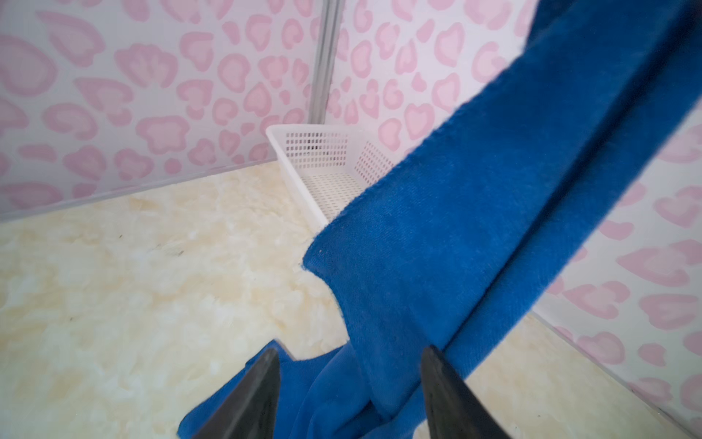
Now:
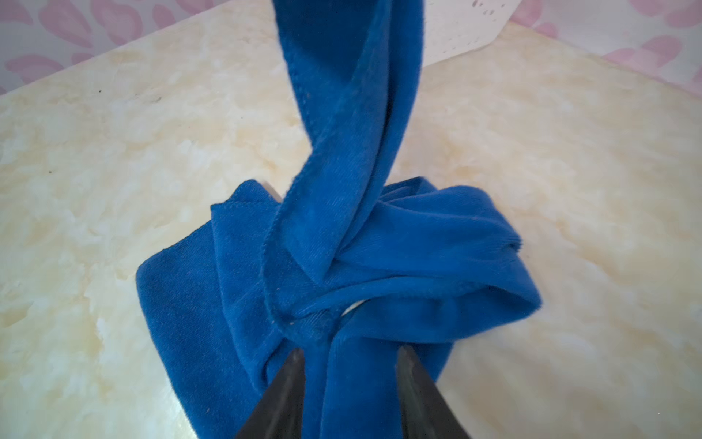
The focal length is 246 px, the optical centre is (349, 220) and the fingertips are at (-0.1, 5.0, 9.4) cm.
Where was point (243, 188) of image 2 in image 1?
[269, 346]
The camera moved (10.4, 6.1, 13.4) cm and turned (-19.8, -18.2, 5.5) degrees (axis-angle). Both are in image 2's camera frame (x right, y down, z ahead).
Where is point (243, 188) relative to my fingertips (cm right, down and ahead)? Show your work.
Match in image 1: (269, 346)
Lens distortion: small
With the camera's turn undone = (269, 346) rotated by (19.8, 18.2, -5.5) degrees = (361, 251)
Disparity in x = 361 - 243 = 118 px
Pixels from centre = 361 - 349 = 12 px
Depth = (focal length × move right - pixels from centre × move ahead) / disparity = (246 × 10.4 - 12 × 13.4) / 118 = (2558.4 - 160.8) / 118 = 2397.6 / 118 = 20.3 cm
Right of the camera ≈ -8.7 cm
Down from the camera ≈ -2.4 cm
From the fingertips = (right, down, depth) - fingertips = (-8.7, -2.4, 20.3) - (-0.1, 5.0, 9.4) = (-8.6, -7.4, 10.9) cm
Between the fingers? no
